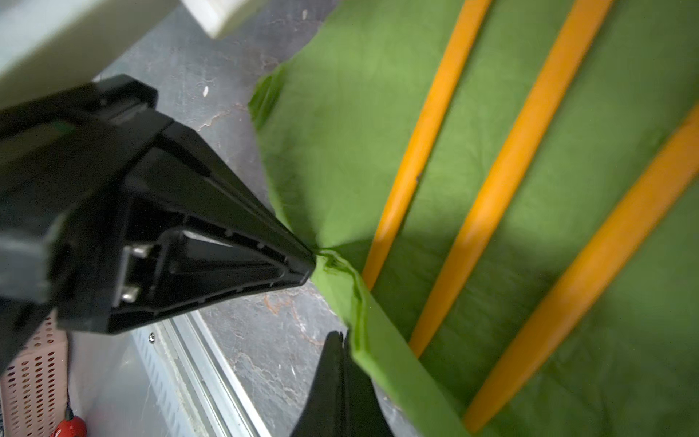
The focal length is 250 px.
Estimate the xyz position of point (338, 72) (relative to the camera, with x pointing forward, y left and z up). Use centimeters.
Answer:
(10.9, 0.2, 5.7)

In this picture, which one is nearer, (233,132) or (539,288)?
(539,288)

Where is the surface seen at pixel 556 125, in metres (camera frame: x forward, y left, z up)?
(0.070, -0.061, 0.022)

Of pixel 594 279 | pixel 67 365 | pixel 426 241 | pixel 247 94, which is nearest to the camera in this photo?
pixel 594 279

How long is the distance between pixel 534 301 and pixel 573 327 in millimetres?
11

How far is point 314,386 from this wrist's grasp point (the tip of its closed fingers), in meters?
0.03

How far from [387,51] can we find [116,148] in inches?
3.75

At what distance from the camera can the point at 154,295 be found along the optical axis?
9.3 centimetres

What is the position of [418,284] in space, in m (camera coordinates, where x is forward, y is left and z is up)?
(0.095, -0.029, -0.027)

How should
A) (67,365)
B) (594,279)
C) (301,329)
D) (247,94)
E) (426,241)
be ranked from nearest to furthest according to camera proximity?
1. (594,279)
2. (426,241)
3. (301,329)
4. (247,94)
5. (67,365)

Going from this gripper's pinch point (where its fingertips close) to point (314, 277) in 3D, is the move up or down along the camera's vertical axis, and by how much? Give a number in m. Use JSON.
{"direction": "up", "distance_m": 0.018}

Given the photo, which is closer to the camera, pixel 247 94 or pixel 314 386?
pixel 314 386

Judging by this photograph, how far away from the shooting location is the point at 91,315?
8.1 cm

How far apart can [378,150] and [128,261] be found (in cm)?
9.3

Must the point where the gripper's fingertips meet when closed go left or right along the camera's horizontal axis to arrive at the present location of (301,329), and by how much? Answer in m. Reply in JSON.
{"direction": "left", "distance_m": 0.021}

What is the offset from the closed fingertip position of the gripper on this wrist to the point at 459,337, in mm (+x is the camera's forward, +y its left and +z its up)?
(-8, -42, 8)

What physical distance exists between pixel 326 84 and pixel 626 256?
0.12m

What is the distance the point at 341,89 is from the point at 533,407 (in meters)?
0.13

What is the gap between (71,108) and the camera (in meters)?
0.07

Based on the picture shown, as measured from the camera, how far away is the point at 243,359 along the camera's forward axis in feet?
0.54

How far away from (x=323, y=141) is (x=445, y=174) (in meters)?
0.06

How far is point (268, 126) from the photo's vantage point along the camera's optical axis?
0.452 feet

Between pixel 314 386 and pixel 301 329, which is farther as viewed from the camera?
pixel 301 329

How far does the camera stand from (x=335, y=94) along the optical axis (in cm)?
11.0

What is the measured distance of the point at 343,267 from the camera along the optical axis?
0.362 feet

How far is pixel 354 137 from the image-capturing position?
4.15 inches

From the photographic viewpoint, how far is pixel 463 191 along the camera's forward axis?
0.09 m
